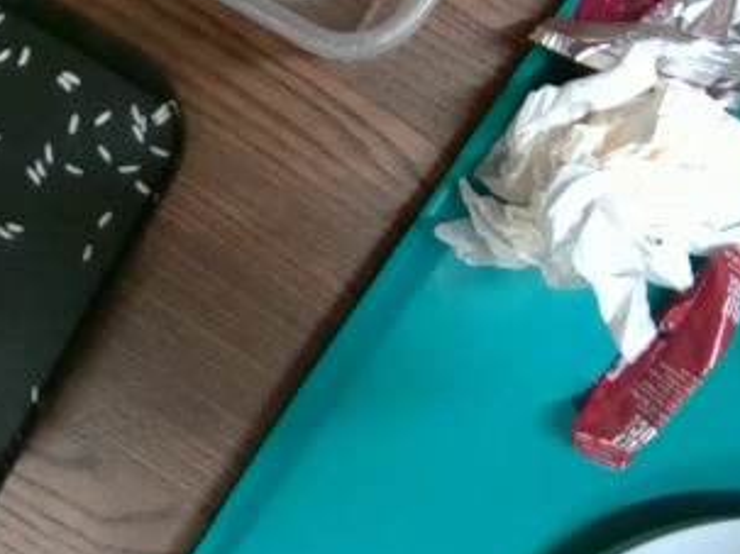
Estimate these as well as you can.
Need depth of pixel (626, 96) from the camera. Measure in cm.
Depth: 22.4 cm.
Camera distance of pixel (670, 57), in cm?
Pixel (670, 57) sits about 22.8 cm away.
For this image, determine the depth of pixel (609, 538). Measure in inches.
Approximately 11.8 in.
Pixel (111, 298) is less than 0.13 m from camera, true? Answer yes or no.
No.
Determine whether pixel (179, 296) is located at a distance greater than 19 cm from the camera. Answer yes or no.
Yes.
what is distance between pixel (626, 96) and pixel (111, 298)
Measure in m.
Estimated: 0.177 m.
